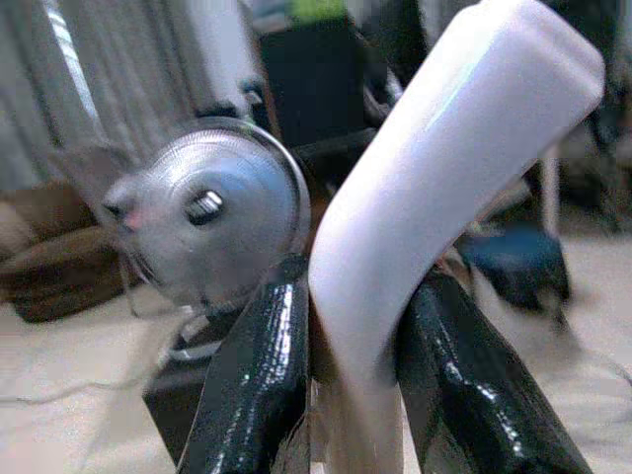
Checking: how far is the white dustpan handle at (x=434, y=207) from my camera right now? Report lengths in cm. A rough figure will do. Answer in JSON. Answer: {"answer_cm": 7}
Verify: the fan at (x=202, y=211) has smaller depth from the camera than pixel (x=297, y=301). Answer in JSON. Answer: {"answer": false}
Let me know whether pixel (x=359, y=413) is farther from the camera than 10cm. Answer in JSON. Answer: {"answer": false}
Measure how far the white dustpan handle at (x=434, y=207) and pixel (x=359, y=413) are from each other. Report lengths in cm. A rough figure will do. Answer in JSON. Answer: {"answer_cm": 5}
How far is the fan at (x=202, y=211) located from pixel (x=297, y=301)? Report lengths in cm. A rough figure will do. Answer in JSON. Answer: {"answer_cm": 82}
Compute the depth of pixel (x=250, y=163) in camera coordinates. Report lengths in cm. A rough figure will do. Answer in JSON. Answer: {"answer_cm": 87}
